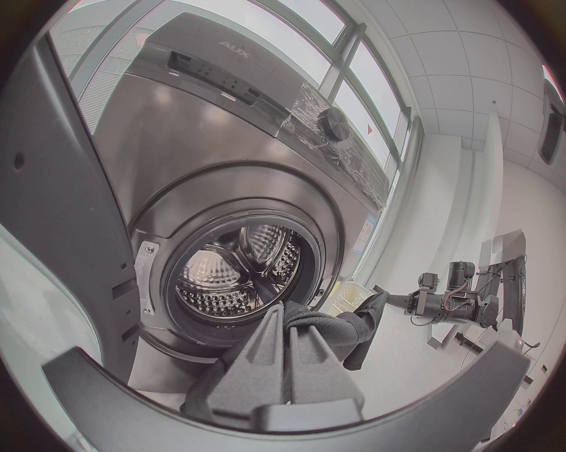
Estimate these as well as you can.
The point at x=422, y=259 lies at roughly 161.7 cm from the camera.
In camera coordinates, the point at x=334, y=218 has a depth of 31.3 cm.
In the comparison between the point at x=252, y=157 and the point at x=363, y=107, the closer to the camera is the point at x=252, y=157.
For the point at x=298, y=219 versus the point at x=368, y=277, the deeper object is the point at x=368, y=277.
The straight-line distance between the point at x=368, y=277 and the point at x=148, y=277 is 234.9 cm.
Seen from the camera, the point at x=148, y=277 lies at a depth of 16.6 cm.
